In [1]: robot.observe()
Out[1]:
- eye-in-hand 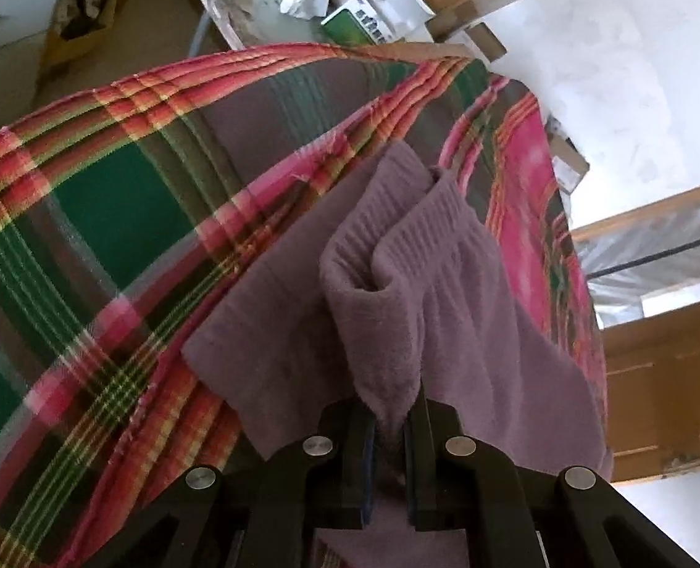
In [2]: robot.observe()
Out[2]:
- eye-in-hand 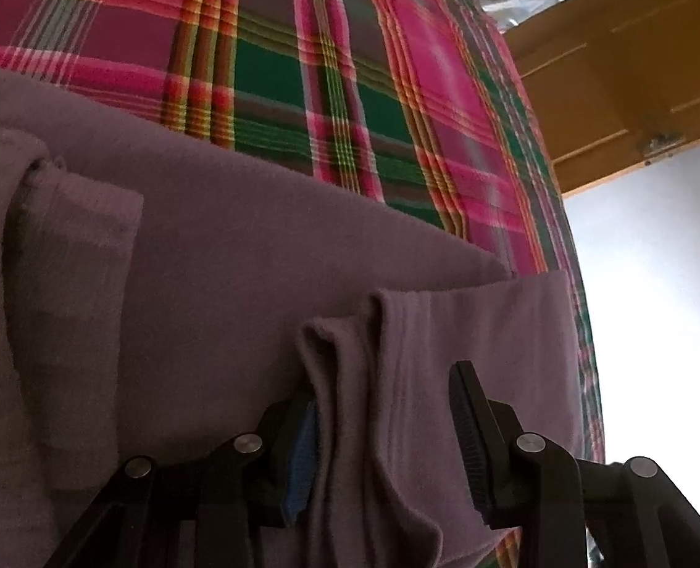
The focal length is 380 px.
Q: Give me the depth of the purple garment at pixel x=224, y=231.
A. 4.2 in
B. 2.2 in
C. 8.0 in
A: A
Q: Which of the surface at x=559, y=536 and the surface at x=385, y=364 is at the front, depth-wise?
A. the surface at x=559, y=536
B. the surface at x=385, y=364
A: A
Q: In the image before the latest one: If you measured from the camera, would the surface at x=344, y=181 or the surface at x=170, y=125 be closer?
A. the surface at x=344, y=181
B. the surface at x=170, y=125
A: B
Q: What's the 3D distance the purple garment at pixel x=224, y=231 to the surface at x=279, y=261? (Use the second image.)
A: 0.8 in
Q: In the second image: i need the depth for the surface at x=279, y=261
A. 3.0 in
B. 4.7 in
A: B
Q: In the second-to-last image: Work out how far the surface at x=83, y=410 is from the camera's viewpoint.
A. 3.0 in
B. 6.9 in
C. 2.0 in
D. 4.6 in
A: A
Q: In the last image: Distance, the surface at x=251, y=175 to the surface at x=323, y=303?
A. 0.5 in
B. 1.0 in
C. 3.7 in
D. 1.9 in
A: D
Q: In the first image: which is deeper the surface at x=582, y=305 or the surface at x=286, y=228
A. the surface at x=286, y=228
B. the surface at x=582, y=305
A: B
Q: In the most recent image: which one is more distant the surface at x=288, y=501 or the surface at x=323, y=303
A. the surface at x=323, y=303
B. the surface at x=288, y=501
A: A
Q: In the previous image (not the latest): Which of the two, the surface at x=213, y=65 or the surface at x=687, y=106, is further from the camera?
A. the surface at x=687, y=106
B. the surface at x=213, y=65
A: A
